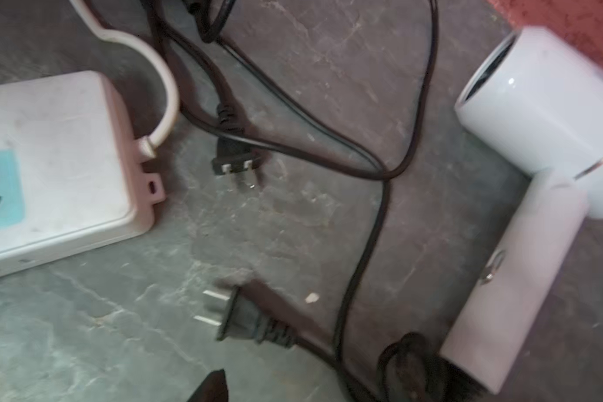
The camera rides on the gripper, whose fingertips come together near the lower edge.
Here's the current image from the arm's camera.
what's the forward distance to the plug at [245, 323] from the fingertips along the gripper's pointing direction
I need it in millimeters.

Around 51 mm.

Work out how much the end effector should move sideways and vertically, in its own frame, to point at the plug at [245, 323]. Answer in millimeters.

Left 34 mm, down 23 mm.

